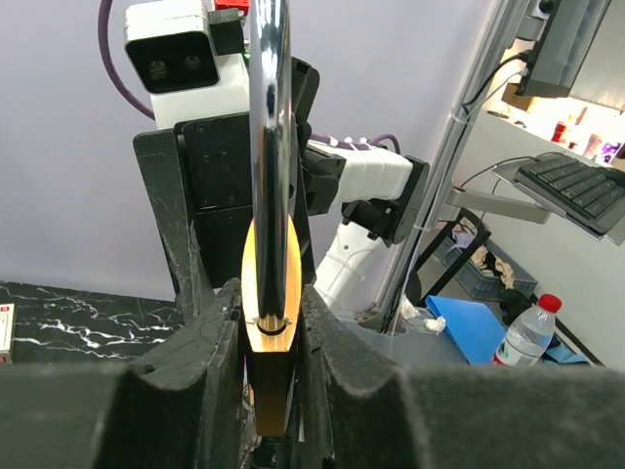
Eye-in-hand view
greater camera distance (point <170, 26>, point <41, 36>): point <41, 36>
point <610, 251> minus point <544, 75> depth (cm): 181.3
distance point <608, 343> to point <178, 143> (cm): 277.1
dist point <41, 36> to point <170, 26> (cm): 57.1
